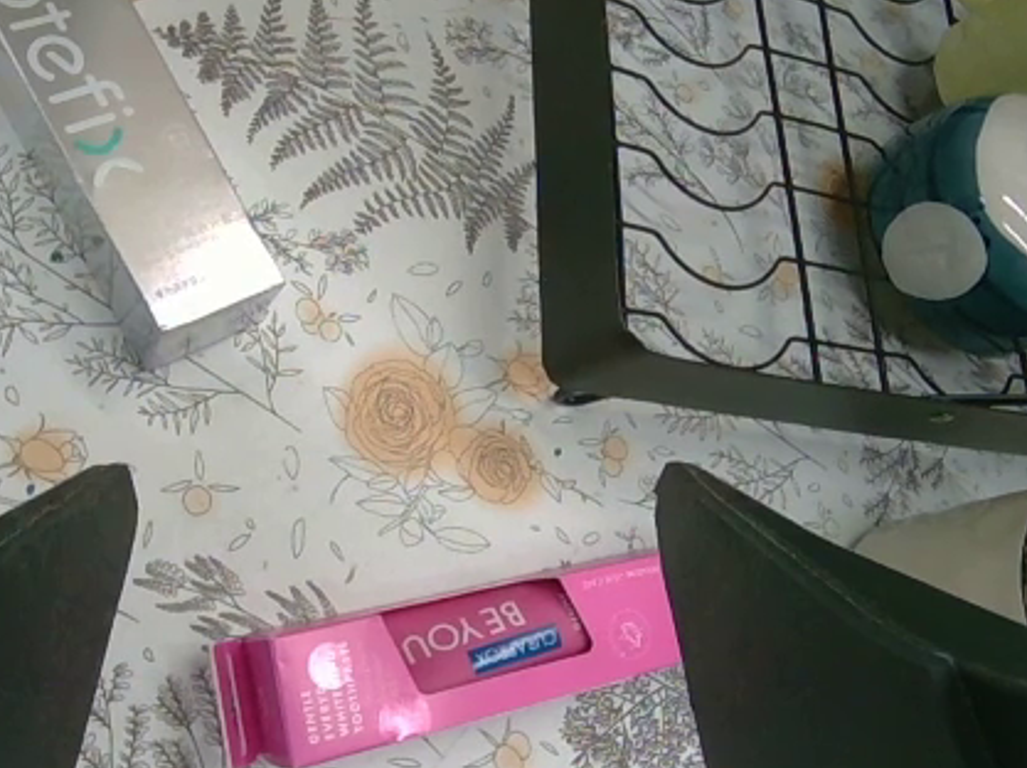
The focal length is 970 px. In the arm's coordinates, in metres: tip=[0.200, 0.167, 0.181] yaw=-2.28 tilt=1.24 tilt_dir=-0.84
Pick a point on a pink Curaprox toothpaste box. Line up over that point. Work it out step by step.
Pink Curaprox toothpaste box: at (314, 695)
Where the gripper would land: (203, 599)
Error right in the picture ≈ 0.027 m
Error up in the picture ≈ -0.028 m
Picture right, in the arm's axes = (cos(yaw), sin(yaw)) = (cos(-2.28), sin(-2.28)) = (-0.651, -0.759)
Picture up, in the arm's axes = (-sin(yaw), cos(yaw)) = (0.759, -0.651)
Move = error right × picture right + error up × picture up = 0.027 × (-0.651, -0.759) + (-0.028) × (0.759, -0.651) = (-0.039, -0.002) m
Target = tip + move = (0.200, 0.167) + (-0.039, -0.002) = (0.161, 0.165) m
Distance to move = √((-0.039)² + (-0.002)²) = 0.039 m
Already lined up (within 0.02 m)? 0.039 ≥ 0.02, so no
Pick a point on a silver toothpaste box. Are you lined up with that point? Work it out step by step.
Silver toothpaste box: at (89, 94)
Where the gripper would land: (203, 599)
Error right in the picture ≈ -0.052 m
Error up in the picture ≈ 0.142 m
Picture right, in the arm's axes = (cos(yaw), sin(yaw)) = (cos(-2.28), sin(-2.28)) = (-0.651, -0.759)
Picture up, in the arm's axes = (-sin(yaw), cos(yaw)) = (0.759, -0.651)
Move = error right × picture right + error up × picture up = -0.052 × (-0.651, -0.759) + 0.142 × (0.759, -0.651) = (0.142, -0.053) m
Target = tip + move = (0.200, 0.167) + (0.142, -0.053) = (0.342, 0.114) m
Distance to move = √(0.142² + (-0.053)²) = 0.152 m
Lined up (within 0.02 m)? 0.152 ≥ 0.02, so no
